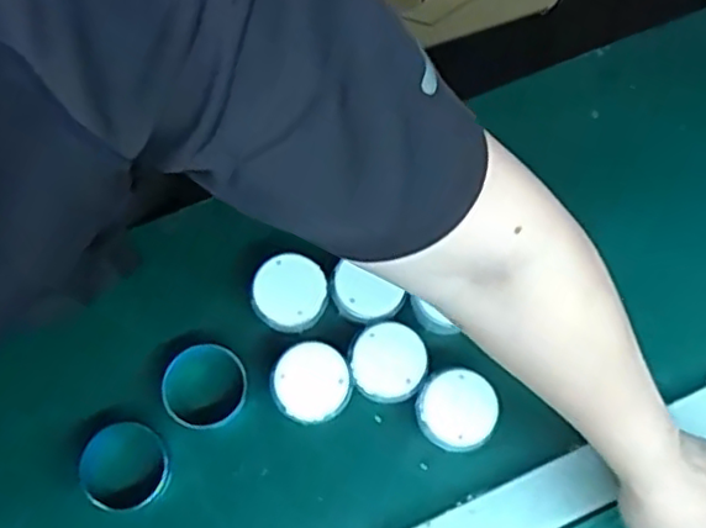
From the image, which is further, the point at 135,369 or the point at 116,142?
the point at 135,369

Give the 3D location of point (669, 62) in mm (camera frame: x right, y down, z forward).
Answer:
(338, -215, 805)

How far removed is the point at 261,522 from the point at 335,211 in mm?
432

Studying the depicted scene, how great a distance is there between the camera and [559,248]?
382mm

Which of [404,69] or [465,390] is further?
[465,390]

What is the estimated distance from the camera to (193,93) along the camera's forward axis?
0.768 ft

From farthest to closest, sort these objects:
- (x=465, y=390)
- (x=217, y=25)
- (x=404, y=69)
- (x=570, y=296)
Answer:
(x=465, y=390), (x=570, y=296), (x=404, y=69), (x=217, y=25)

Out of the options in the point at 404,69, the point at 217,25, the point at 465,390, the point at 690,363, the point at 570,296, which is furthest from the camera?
the point at 690,363

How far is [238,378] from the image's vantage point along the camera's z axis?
65.6cm

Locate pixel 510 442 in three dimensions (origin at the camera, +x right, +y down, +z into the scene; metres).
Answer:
(0.139, 0.157, 0.682)

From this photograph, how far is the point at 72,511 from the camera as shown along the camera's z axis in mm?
657

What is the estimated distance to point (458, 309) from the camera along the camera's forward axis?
1.308 ft

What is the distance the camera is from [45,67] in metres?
0.210

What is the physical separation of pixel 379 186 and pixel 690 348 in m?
0.526

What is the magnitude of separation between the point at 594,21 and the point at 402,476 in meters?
0.843

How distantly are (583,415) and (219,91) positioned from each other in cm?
32.9

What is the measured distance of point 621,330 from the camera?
435 mm

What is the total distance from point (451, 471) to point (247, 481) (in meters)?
0.175

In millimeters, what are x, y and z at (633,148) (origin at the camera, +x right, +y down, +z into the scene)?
(289, -119, 782)

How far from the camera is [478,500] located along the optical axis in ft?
2.166

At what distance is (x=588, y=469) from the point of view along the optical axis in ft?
2.223

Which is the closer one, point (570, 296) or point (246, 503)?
point (570, 296)

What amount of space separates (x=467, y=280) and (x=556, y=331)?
6.9cm
